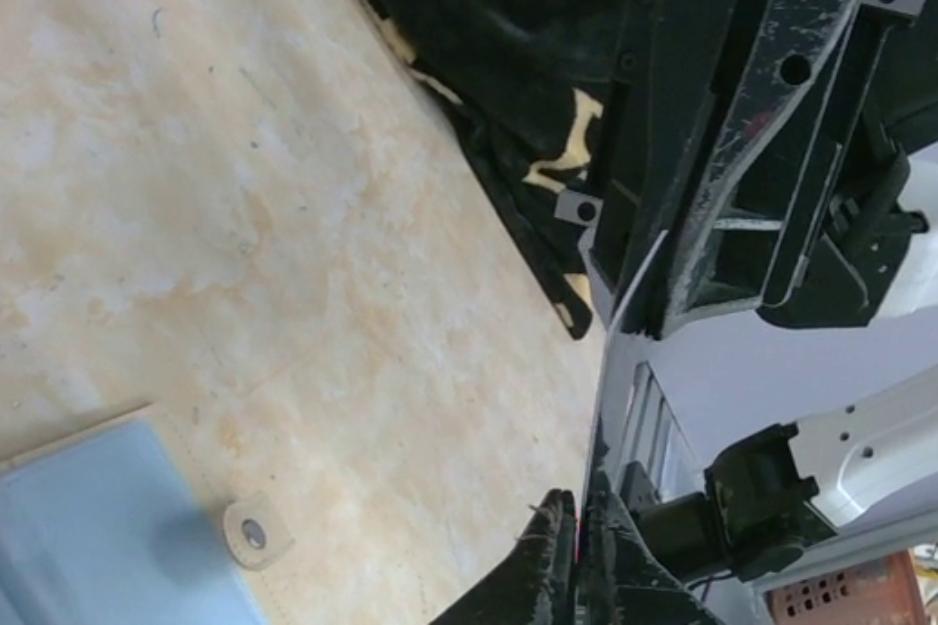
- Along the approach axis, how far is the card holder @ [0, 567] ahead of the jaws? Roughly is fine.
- 1cm.
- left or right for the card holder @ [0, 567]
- Left.
